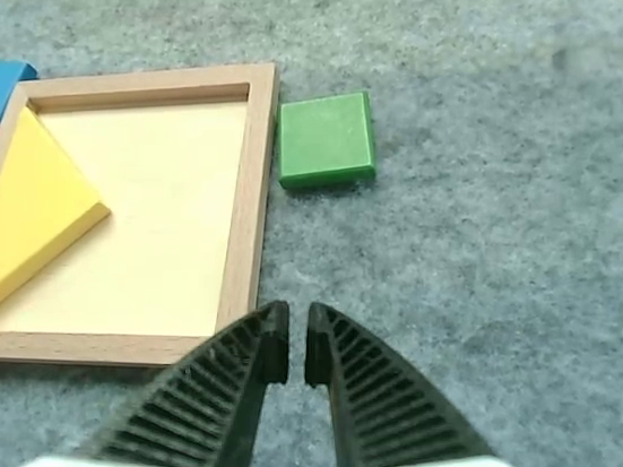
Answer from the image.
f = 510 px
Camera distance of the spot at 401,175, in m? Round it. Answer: 0.18 m
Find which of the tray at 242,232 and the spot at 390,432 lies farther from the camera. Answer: The tray at 242,232
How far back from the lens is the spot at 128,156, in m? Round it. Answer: 0.21 m
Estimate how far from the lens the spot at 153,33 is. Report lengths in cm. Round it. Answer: 24 cm
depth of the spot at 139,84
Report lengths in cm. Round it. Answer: 21 cm
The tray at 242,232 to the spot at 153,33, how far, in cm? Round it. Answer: 12 cm
